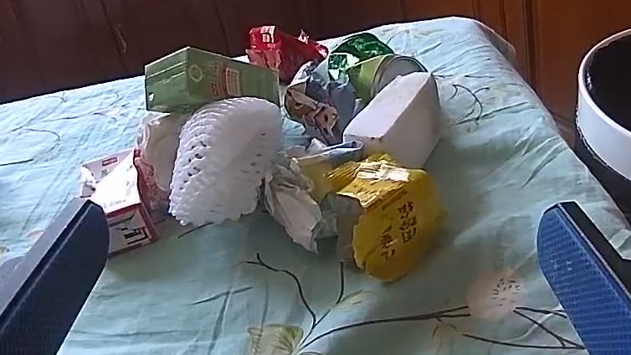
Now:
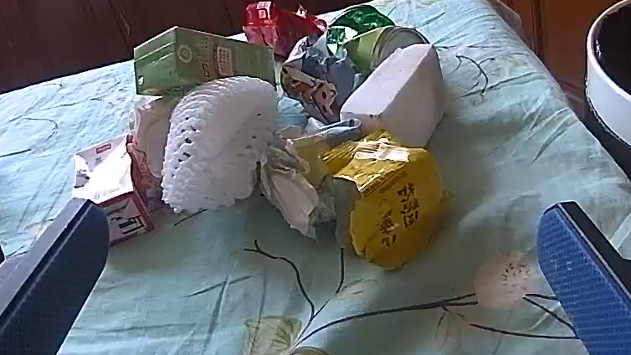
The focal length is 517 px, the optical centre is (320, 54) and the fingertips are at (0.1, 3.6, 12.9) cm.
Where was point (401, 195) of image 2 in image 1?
[401, 211]
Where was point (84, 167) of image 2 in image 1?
[90, 178]
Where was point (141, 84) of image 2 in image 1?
[151, 101]
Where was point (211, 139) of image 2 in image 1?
[219, 155]
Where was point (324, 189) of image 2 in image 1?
[325, 206]
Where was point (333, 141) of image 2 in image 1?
[336, 162]
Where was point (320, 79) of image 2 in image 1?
[323, 103]
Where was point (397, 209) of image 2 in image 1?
[397, 225]
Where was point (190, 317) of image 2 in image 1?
[193, 324]
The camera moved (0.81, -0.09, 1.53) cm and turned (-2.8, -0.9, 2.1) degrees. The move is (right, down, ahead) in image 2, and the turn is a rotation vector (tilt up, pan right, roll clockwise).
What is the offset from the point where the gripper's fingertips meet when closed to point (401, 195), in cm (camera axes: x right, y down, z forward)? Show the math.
Same point in image 1: (401, 211)
Lens distortion: too large to triangulate
Depth by eye ~ 21.2 cm
Right of the camera ~ 3.5 cm
Down from the camera ~ 6.0 cm
Offset = (right, down, depth) - fingertips = (3.5, 6.0, 21.2) - (0.1, 3.6, 12.9) = (3.4, 2.4, 8.3) cm
Between the fingers? no
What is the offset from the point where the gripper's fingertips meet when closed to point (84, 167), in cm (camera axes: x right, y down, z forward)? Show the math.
Same point in image 1: (90, 178)
Lens distortion: too large to triangulate
Depth by eye ~ 32.8 cm
Right of the camera ~ -16.5 cm
Down from the camera ~ 7.9 cm
Offset = (right, down, depth) - fingertips = (-16.5, 7.9, 32.8) - (0.1, 3.6, 12.9) = (-16.6, 4.3, 19.9) cm
Between the fingers? no
